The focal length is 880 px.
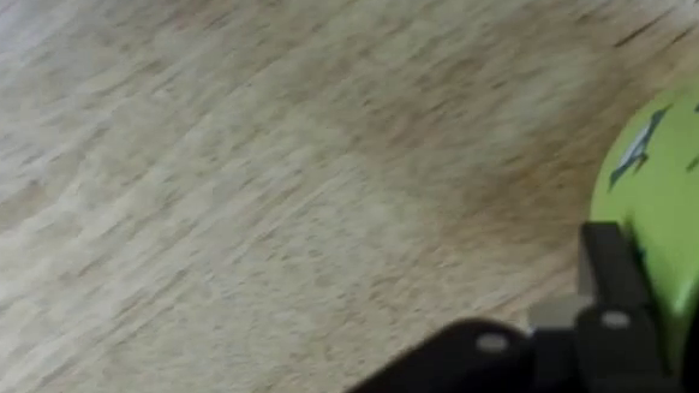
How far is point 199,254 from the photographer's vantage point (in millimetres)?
264

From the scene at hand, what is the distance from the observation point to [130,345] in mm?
274

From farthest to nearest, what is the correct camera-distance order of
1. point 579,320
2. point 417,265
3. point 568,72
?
point 417,265
point 568,72
point 579,320

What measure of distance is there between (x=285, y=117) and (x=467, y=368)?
14.7cm

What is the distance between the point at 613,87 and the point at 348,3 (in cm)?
7.6

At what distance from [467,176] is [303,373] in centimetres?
7.9

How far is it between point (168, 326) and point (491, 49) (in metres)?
0.125

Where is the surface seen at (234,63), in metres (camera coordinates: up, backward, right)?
(0.037, -0.248, -0.030)

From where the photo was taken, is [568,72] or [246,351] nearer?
[568,72]

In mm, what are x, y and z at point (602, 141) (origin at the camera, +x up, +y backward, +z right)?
(16, -243, 72)

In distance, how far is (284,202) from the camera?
25.7 cm

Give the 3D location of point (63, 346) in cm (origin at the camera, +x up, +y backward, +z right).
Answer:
(-4.4, -27.6, -8.3)

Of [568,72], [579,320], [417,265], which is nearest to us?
[579,320]

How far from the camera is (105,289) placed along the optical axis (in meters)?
0.270

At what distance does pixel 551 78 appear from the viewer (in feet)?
0.786

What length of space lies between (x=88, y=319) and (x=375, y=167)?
0.096m

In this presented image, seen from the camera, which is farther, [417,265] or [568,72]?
[417,265]

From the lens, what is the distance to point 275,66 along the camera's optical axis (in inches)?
9.71

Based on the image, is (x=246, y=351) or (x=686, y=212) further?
(x=246, y=351)

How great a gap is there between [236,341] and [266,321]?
1.1 cm

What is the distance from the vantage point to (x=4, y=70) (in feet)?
0.835

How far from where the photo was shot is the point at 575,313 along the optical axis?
13.8 cm

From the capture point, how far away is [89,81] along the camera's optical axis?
0.830 ft
